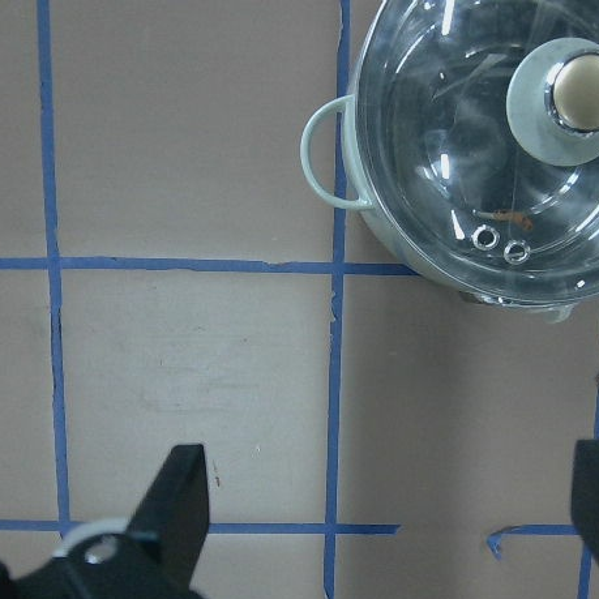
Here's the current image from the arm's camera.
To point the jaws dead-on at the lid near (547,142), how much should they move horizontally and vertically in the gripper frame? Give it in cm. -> right 9.6; up 9.2
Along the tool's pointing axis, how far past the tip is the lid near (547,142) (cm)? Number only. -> 20.4
